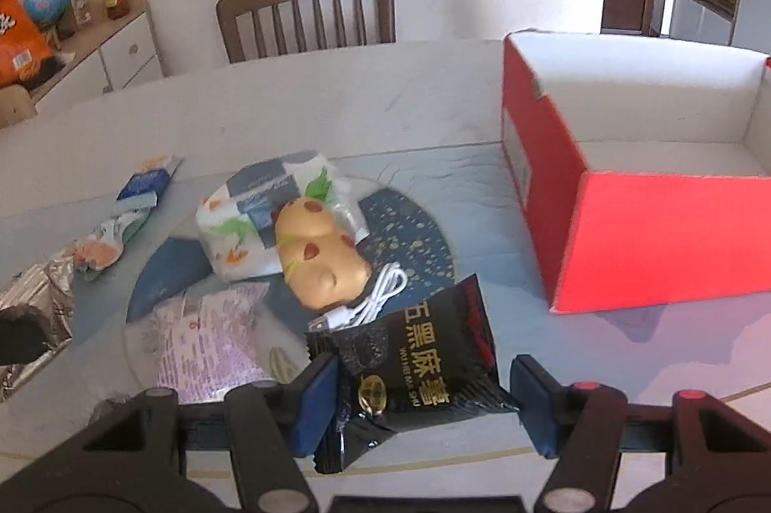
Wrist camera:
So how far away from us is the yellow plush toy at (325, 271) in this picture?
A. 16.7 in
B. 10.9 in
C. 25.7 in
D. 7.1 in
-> B
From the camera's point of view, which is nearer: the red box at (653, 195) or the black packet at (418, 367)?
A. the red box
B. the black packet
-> B
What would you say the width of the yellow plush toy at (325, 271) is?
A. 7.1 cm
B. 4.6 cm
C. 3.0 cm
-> B
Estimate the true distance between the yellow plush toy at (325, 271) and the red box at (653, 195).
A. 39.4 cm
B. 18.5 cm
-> B
